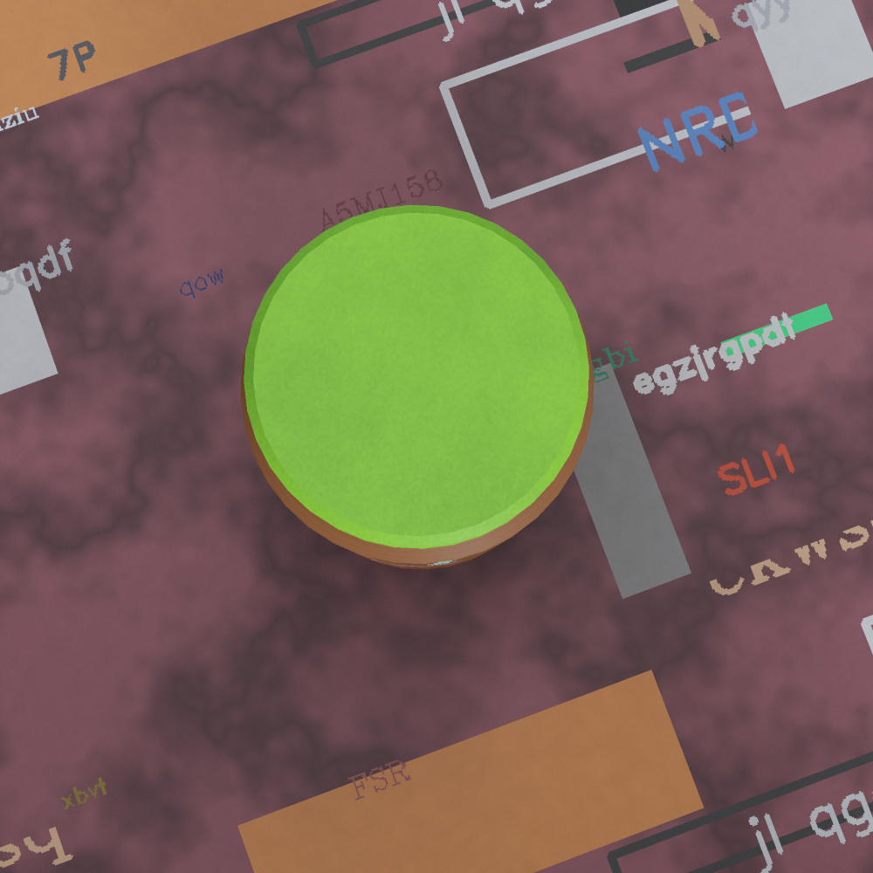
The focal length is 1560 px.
[request] Estimate depth: point column 720, row 108.
Options: 2077 mm | 198 mm | 949 mm | 434 mm
[reply] 434 mm
[request] Is point column 378, row 591 or is the jar at column 416, row 386 the farther one from the camera?
Options: point column 378, row 591 | the jar at column 416, row 386
[reply] point column 378, row 591
[request] Can you measure the jar at column 416, row 386 to point column 336, row 309?
Options: 91 mm | 44 mm | 191 mm | 21 mm
[reply] 21 mm
[request] So how far away from us is point column 373, row 299 in this picture?
Options: 141 mm | 1285 mm | 615 mm | 295 mm
[reply] 295 mm
[request] What is the distance between the camera and point column 336, row 309?
Options: 295 mm | 156 mm
[reply] 295 mm
